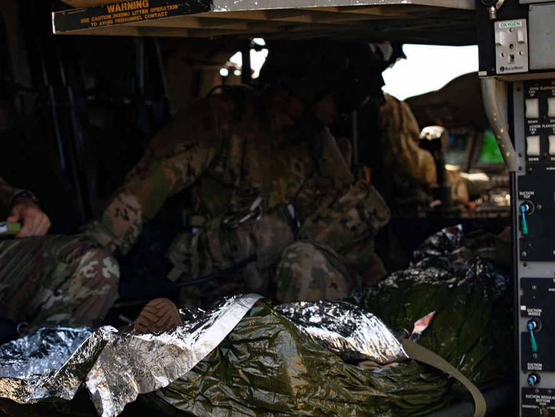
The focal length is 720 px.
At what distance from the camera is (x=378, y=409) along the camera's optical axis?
2.00m

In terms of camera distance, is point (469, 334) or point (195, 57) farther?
point (195, 57)

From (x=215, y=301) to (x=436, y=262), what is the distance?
107 centimetres

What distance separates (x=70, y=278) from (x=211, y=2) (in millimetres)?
1248

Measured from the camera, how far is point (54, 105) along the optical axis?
12.7 ft

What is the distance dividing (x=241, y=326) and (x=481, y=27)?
104 centimetres

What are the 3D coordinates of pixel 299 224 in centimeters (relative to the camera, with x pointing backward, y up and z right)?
(-356, -8, 11)

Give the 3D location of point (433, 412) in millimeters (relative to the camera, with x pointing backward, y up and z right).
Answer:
(-2118, -596, 457)

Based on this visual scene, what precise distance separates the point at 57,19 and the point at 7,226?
937mm

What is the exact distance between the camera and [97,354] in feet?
6.24

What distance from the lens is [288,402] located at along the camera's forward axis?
6.04ft

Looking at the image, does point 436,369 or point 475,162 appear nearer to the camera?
point 436,369

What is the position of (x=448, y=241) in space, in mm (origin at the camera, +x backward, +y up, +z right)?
(-3302, -148, 780)

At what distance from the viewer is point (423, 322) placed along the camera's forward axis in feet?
7.99

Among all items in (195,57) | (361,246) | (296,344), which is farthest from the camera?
(195,57)

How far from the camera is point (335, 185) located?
3643 mm

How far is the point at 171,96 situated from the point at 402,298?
2.66 m

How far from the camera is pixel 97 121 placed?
13.8 feet

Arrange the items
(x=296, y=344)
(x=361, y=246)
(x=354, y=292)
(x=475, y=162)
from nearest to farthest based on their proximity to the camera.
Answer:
(x=296, y=344) → (x=354, y=292) → (x=361, y=246) → (x=475, y=162)

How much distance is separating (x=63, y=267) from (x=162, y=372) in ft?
3.12

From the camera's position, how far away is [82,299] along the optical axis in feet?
8.58

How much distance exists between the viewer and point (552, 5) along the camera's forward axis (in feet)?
6.25

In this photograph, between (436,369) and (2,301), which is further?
(2,301)
